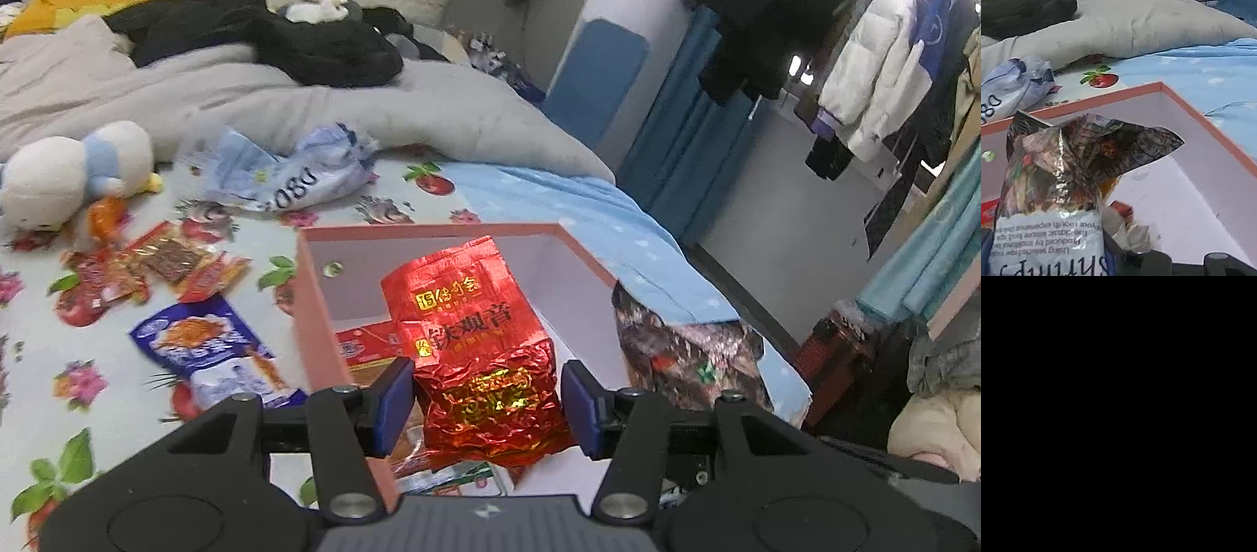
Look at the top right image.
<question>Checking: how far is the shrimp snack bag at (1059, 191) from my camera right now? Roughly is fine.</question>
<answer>12cm</answer>
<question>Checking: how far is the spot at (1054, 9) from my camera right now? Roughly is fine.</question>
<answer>96cm</answer>
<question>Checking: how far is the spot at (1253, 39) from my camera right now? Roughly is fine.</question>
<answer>89cm</answer>
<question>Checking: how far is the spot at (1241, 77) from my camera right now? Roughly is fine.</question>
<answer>75cm</answer>
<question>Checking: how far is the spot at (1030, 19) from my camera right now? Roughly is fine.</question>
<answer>90cm</answer>
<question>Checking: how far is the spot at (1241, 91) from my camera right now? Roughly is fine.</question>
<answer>70cm</answer>
